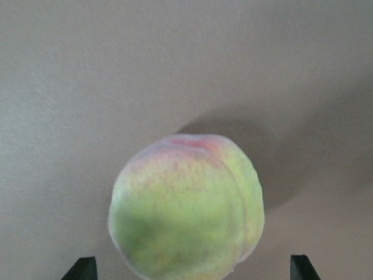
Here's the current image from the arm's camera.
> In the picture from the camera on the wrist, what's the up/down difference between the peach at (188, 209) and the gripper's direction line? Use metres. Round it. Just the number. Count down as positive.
-0.03
